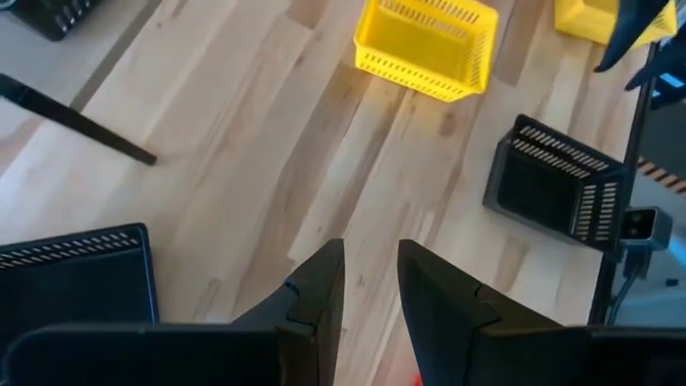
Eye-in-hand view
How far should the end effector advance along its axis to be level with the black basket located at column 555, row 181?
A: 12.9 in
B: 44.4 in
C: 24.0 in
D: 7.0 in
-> A
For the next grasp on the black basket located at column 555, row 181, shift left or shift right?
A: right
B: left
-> A
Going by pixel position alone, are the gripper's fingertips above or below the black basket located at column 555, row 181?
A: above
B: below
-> B
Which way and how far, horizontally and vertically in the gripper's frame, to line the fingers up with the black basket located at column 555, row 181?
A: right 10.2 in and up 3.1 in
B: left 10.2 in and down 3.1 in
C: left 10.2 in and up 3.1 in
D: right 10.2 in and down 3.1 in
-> D
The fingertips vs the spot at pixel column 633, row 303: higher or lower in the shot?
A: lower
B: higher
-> B
